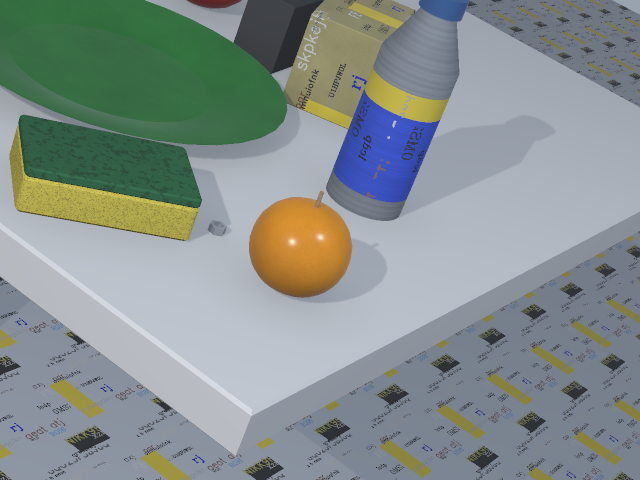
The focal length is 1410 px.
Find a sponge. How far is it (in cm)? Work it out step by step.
Location: (103, 179)
Edge pixels: (10, 160), (201, 199)
Span in pixels = √((201 − 10)² + (199 − 160)²) = 195 px
Physical span ≈ 11.5 cm
Depth = focal length × physical span ÷ span in pixels = 1410 × 11.5 ÷ 195 = 83.2 cm
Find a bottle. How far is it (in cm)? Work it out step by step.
Location: (398, 112)
Edge pixels: (364, 88), (440, 118)
Span in pixels = √((440 − 364)² + (118 − 88)²) = 82 px
Physical span ≈ 5.4 cm
Depth = focal length × physical span ÷ span in pixels = 1410 × 5.4 ÷ 82 = 92.9 cm
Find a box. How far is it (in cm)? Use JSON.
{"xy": [340, 55], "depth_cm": 105.0}
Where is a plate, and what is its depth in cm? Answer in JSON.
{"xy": [136, 71], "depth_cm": 101.8}
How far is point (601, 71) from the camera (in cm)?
454.6
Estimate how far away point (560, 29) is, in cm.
481.5
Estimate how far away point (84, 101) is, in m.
0.944
